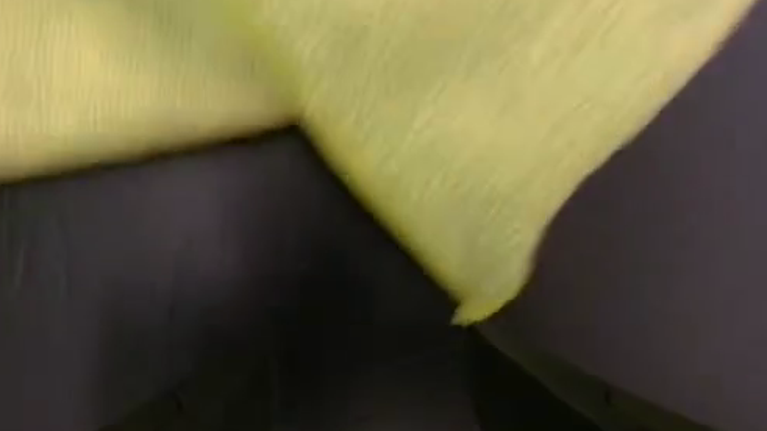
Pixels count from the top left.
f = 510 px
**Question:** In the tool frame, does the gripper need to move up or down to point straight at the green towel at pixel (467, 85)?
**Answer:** up

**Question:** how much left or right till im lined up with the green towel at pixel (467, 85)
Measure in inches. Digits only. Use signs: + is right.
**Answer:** 0.8

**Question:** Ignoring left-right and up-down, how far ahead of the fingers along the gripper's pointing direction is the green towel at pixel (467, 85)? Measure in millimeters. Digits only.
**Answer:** 22

